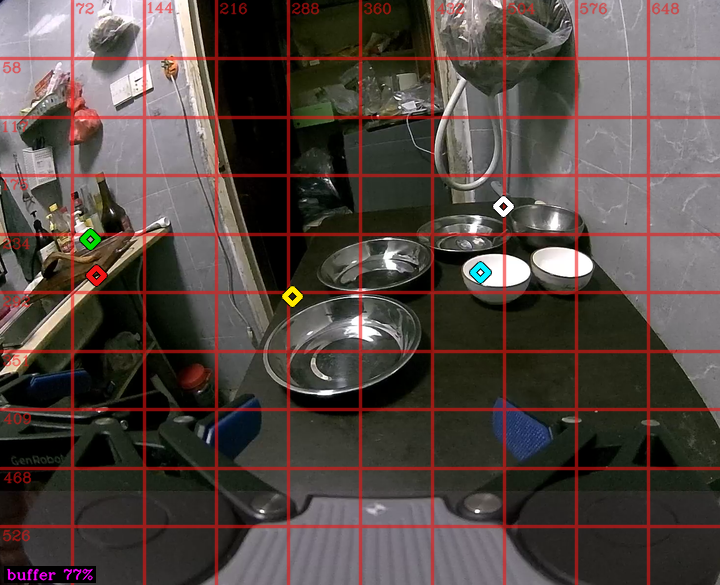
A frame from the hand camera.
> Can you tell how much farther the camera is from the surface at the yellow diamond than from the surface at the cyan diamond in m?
~0.073 meters
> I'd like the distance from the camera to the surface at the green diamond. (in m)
~1.046 meters
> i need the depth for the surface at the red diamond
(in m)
~0.828 meters
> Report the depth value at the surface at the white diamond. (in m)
~0.733 meters
